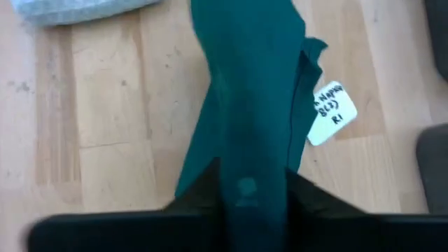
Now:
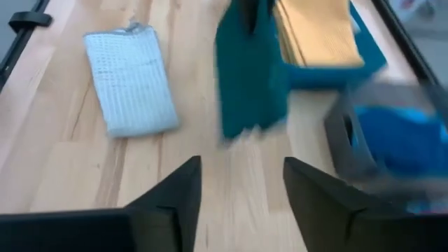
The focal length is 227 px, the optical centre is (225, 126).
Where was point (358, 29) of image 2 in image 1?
out of view
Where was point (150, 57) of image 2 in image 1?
out of view
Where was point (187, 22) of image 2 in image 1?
out of view
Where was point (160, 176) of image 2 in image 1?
[147, 94]
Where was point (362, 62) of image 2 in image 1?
out of view
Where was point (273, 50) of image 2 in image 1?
moved
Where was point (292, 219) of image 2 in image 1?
[371, 146]
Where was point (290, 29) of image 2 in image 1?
out of view
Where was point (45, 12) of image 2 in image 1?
out of view
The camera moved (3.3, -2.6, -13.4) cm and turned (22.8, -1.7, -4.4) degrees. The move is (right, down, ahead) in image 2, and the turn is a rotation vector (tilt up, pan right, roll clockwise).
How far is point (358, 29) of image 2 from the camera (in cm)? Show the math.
In image 1: out of view, so can't triangulate
Estimated depth ≈ 40.8 cm
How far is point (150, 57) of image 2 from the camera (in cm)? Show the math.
In image 1: out of view, so can't triangulate
Estimated depth ≈ 36.7 cm
